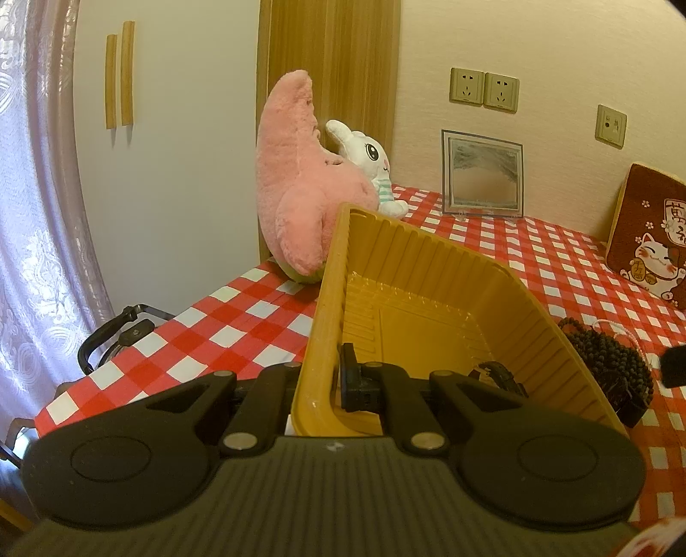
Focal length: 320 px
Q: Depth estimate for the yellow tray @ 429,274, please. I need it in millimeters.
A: 316 mm
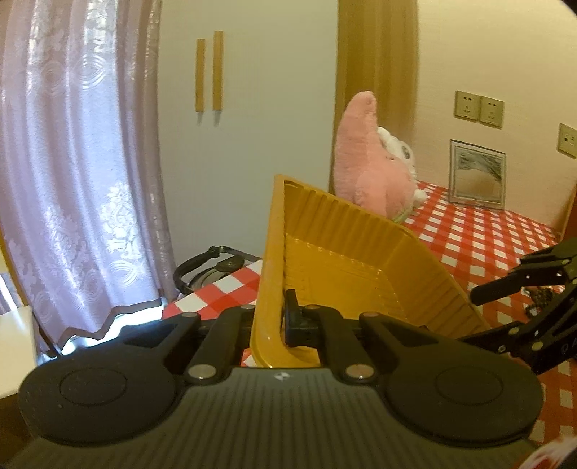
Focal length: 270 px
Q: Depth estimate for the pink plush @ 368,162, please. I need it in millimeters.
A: 388 mm
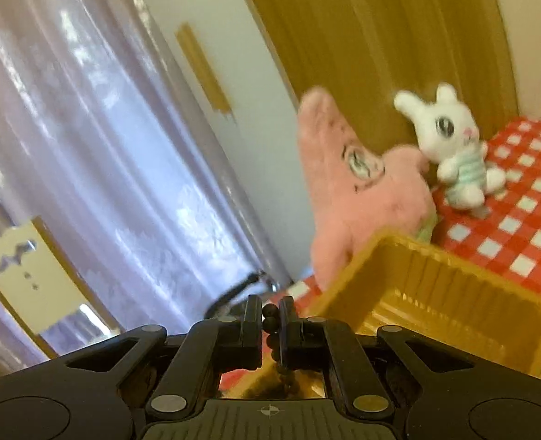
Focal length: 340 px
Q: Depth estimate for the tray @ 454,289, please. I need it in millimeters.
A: 306 mm
